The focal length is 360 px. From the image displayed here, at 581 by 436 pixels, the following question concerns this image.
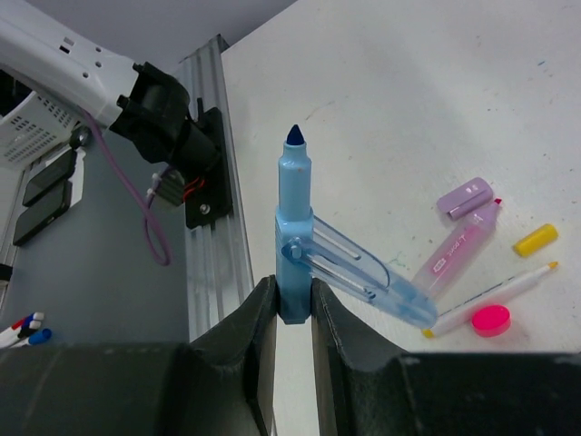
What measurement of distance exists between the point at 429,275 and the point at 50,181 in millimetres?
738

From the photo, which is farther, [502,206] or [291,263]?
[502,206]

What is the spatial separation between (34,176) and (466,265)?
0.852 metres

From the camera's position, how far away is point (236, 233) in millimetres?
429

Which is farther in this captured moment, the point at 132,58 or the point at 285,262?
the point at 132,58

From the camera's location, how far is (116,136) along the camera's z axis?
0.680m

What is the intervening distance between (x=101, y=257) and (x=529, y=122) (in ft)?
1.886

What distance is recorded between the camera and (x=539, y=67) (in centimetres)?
33.5

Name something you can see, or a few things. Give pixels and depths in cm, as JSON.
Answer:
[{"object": "thin yellow-tipped pen", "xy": [495, 295], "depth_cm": 27.0}, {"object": "light blue highlighter", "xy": [295, 263], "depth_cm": 12.1}, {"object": "yellow cap", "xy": [536, 238], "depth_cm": 27.2}, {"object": "lilac cap", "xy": [465, 197], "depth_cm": 30.3}, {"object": "lilac-pink highlighter", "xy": [458, 250], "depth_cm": 29.1}]

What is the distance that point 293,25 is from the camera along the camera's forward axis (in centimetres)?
55.6

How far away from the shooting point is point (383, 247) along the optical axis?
33.7 cm

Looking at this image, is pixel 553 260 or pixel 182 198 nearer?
pixel 553 260

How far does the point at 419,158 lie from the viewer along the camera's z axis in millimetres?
356

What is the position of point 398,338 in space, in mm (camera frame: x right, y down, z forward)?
(85, 96, 298)

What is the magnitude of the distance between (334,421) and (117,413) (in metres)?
0.041

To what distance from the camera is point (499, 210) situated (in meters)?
0.300

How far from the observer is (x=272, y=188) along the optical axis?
0.436m

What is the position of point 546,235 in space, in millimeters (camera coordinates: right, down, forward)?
(190, 9, 270)
